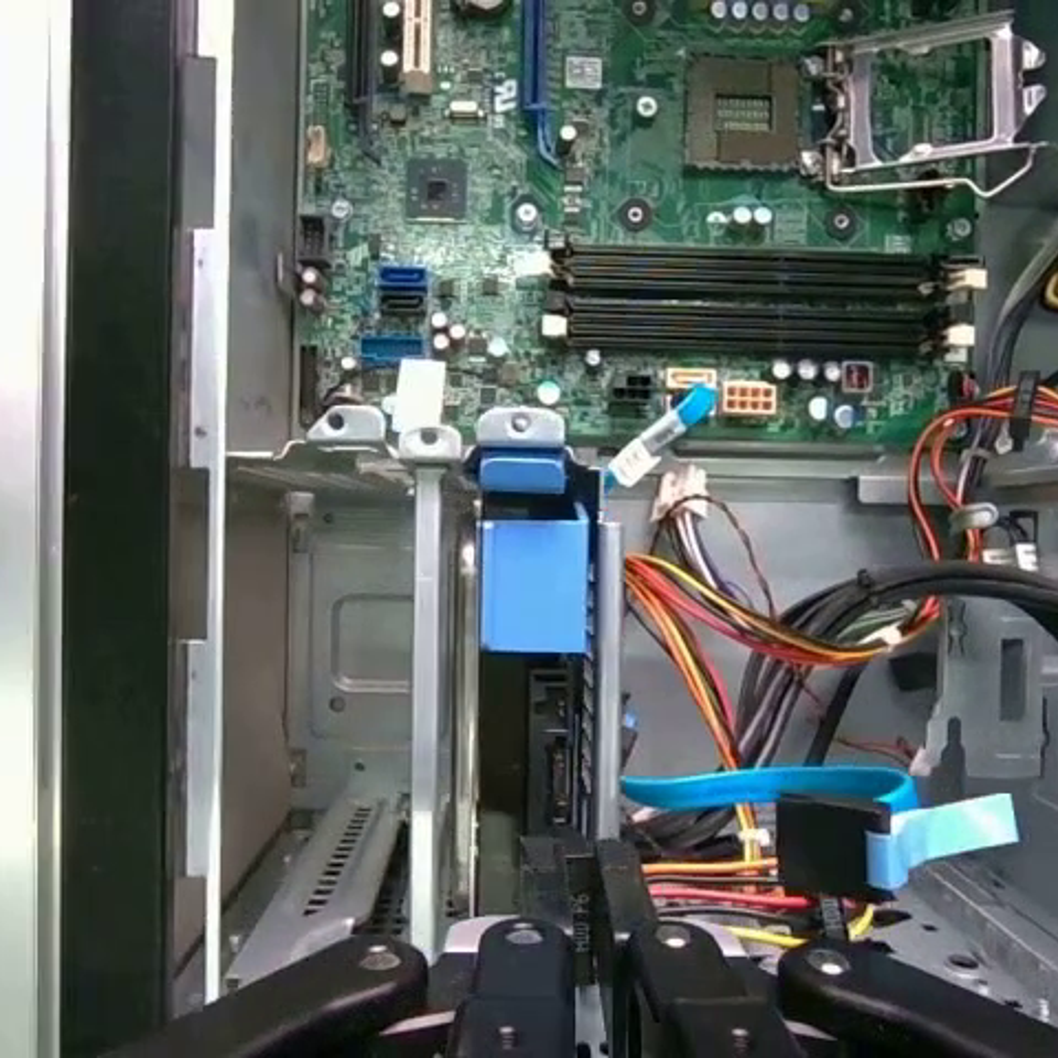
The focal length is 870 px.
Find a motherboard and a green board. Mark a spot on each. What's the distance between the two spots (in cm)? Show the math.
Motherboard: at (567, 199), depth ≈ 31.1 cm
Green board: at (611, 60), depth ≈ 31.1 cm
Offset across the image ≈ 5.3 cm
Depth offset = 31.1 - 31.1 = 0.0 cm
Total distance = √(offset across the image² + depth offset²) = √(5.3² + 0.0²) = 5.3 cm
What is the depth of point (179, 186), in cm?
15.8
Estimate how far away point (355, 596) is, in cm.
32.4
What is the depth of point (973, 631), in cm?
27.4
